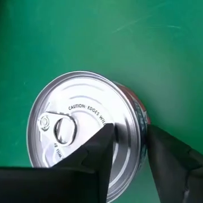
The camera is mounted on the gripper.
Which way is the flat tin at [83, 129] from the hand, and how far along each of the hand's axes (mm)? 28 left, 1 up, 4 forward
